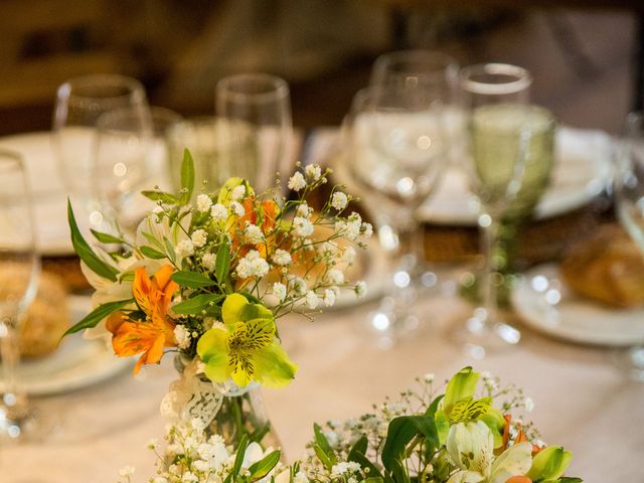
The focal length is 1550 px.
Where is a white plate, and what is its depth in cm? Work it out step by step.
Position in the image: (556, 200)
Edges: (315, 160), (609, 172)
Span in the image = √((609 - 315)² + (172 - 160)²) = 294 px
Physical span ≈ 27.0 cm
Depth = focal length · physical span / span in the image = 1550 · 27.0 / 294 = 142.3 cm
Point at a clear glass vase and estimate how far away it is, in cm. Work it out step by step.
Position in the image: (219, 408)
Edges: (171, 384), (279, 440)
Span in the image = √((279 - 171)² + (440 - 384)²) = 122 px
Physical span ≈ 7.1 cm
Depth = focal length · physical span / span in the image = 1550 · 7.1 / 122 = 90.2 cm
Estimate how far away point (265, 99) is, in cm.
126.0
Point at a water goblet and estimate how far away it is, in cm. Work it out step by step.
Position in the image: (255, 126)
Edges: (249, 73), (263, 189)
Span in the image = √((263 - 249)² + (189 - 73)²) = 117 px
Physical span ≈ 9.5 cm
Depth = focal length · physical span / span in the image = 1550 · 9.5 / 117 = 125.9 cm
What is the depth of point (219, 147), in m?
1.254
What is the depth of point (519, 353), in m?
1.208
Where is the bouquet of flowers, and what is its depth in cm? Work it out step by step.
Position in the image: (219, 283)
Edges: (65, 334), (361, 219)
Span in the image = √((361 - 65)² + (334 - 219)²) = 318 px
Physical span ≈ 17.8 cm
Depth = focal length · physical span / span in the image = 1550 · 17.8 / 318 = 86.8 cm
